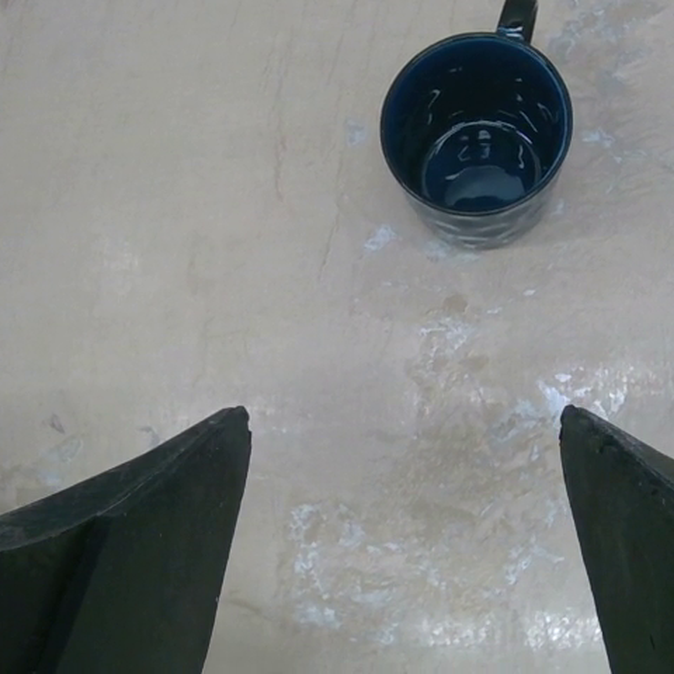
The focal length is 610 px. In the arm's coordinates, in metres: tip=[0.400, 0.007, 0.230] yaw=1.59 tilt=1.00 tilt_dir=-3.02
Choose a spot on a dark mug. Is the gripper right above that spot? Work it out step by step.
Dark mug: pixel (476, 118)
Spot straight below the gripper: (464, 455)
Gap right in the image ≈ 0.014 m
Gap up in the image ≈ 0.192 m
Image right, in the arm's axes = (cos(yaw), sin(yaw)) = (cos(1.59), sin(1.59)) = (-0.019, 1.000)
Image up, in the arm's axes = (-sin(yaw), cos(yaw)) = (-1.000, -0.019)
Move = gap right * image right + gap up * image up = 0.014 * (-0.019, 1.000) + 0.192 * (-1.000, -0.019) = (-0.192, 0.010) m
New position = tip + move = (0.400, 0.007) + (-0.192, 0.010) = (0.208, 0.017) m
Length of the move = sqrt((-0.192)^2 + 0.010^2) = 0.192 m
Lined up (within 0.02 m)? 0.192 >= 0.02, so no
